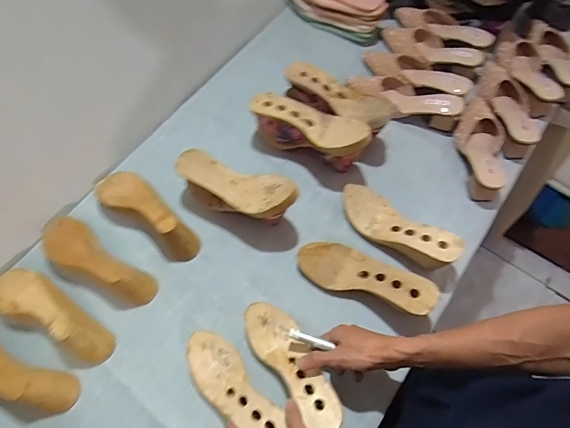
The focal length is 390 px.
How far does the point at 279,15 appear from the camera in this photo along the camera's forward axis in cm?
102.9

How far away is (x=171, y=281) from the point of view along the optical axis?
28.64 inches

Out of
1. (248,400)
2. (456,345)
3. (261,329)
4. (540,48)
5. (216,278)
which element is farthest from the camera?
(540,48)

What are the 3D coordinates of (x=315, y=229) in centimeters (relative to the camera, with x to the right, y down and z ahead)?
(6.0, 3.1, 77.5)

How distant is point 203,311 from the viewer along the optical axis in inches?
27.82

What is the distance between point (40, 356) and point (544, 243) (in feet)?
5.689

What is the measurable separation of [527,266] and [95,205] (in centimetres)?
158.2

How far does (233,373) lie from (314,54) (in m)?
0.812

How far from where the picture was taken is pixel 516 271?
5.060 ft

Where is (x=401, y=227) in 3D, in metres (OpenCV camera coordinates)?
(0.215, 0.026, 0.712)

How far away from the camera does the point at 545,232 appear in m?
1.550

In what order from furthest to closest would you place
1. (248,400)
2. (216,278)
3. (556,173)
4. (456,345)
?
(556,173) > (216,278) > (248,400) > (456,345)

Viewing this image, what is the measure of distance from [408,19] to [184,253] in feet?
2.752

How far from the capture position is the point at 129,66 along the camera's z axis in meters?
0.776

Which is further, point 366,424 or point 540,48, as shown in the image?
point 540,48

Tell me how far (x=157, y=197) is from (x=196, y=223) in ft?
0.315

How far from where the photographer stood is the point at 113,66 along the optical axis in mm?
768

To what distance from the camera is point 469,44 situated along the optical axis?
909 millimetres

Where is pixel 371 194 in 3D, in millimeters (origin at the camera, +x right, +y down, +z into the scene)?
(174, -39, 773)

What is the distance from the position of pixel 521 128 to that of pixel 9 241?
1072 mm

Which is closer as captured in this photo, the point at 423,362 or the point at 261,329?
the point at 423,362

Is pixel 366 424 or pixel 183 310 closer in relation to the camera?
pixel 366 424

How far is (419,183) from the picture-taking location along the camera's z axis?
2.693 ft
